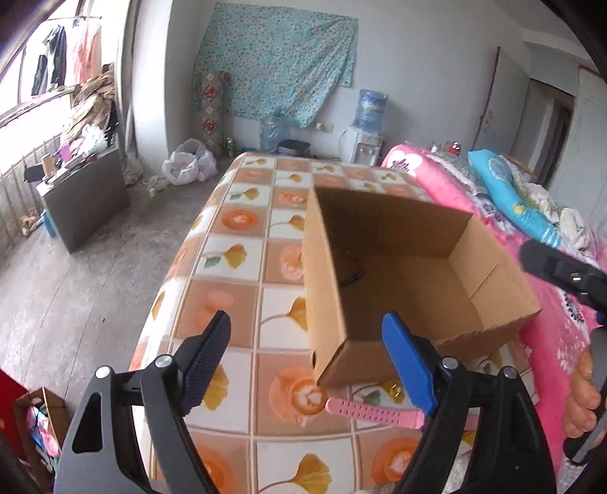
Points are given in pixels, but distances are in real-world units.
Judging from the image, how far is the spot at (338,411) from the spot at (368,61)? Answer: 89.2in
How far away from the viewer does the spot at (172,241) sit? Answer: 40.4in
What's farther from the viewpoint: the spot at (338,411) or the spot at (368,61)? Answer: the spot at (368,61)
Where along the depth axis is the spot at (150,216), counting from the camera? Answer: 45.2in
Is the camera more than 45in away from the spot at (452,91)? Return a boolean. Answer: true
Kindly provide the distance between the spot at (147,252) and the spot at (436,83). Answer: 102.8in
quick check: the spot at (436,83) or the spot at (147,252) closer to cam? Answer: the spot at (147,252)
